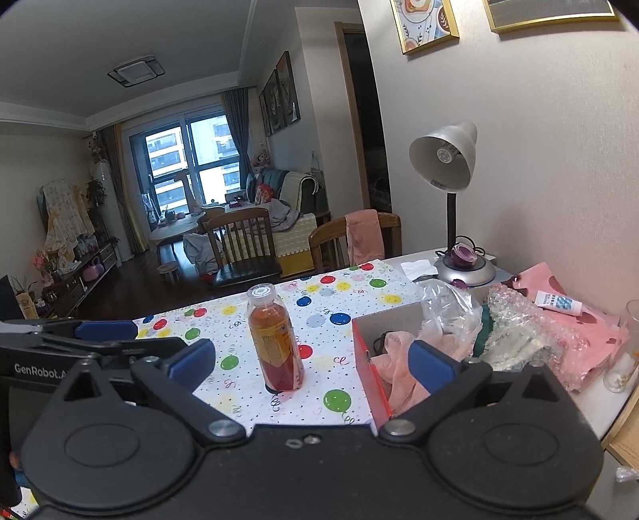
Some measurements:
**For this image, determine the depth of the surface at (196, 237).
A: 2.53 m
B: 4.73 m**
A: 2.53 m

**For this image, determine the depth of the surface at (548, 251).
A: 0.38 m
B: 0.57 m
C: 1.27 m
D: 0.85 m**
B: 0.57 m

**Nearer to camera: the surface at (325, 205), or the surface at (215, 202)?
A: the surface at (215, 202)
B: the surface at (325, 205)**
B: the surface at (325, 205)

